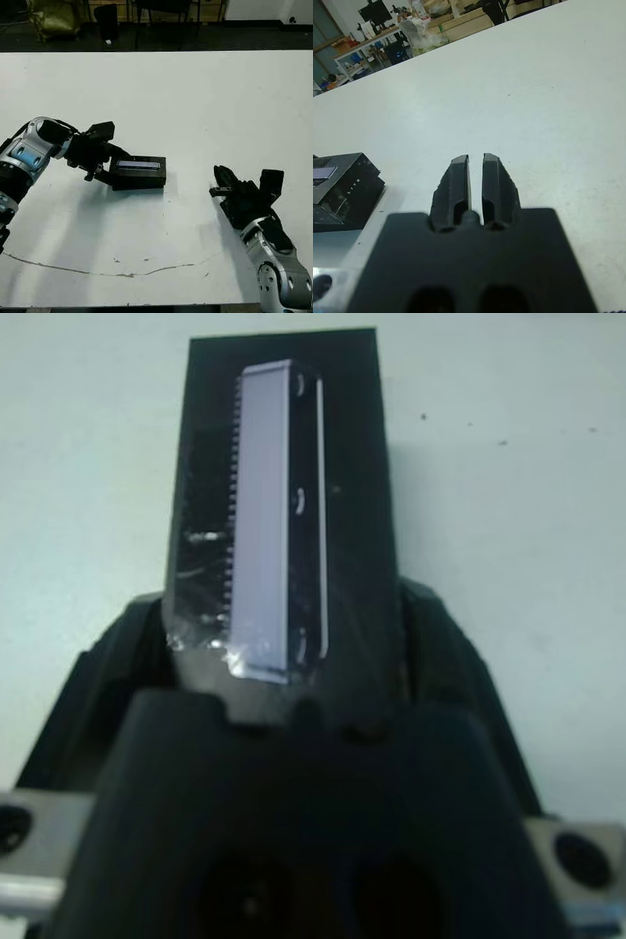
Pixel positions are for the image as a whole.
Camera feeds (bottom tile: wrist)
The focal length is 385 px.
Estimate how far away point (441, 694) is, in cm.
7.5
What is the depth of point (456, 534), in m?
0.146
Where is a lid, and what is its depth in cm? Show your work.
Pixel: (280, 510)
Edge pixels: (171, 538), (391, 525)
Apparent span = √((391 - 171)² + (538 - 525)²) = 220 px
True span ≈ 5.4 cm
Depth = focal length · true span / apparent span = 385 · 5.4 / 220 = 9.4 cm
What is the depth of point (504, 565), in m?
0.143
